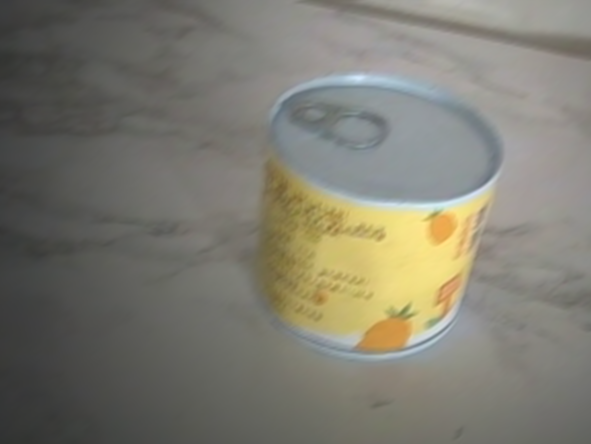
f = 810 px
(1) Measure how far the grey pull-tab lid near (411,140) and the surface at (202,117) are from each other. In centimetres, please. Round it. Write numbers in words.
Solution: Fourteen centimetres.
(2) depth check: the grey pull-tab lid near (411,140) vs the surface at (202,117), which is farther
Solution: The surface at (202,117).
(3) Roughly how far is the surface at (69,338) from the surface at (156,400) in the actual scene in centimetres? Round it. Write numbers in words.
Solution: Four centimetres.
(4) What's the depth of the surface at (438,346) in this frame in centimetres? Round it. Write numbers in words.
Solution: Twenty-seven centimetres.
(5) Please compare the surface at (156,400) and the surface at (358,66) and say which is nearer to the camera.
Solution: The surface at (156,400).
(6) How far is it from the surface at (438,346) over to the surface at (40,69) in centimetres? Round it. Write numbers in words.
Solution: Twenty-three centimetres.
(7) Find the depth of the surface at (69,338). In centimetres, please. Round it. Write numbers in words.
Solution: Twenty-six centimetres.
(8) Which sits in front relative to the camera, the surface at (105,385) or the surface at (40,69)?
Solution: The surface at (105,385).
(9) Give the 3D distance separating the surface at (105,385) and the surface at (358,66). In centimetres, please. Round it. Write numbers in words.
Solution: Twenty-three centimetres.
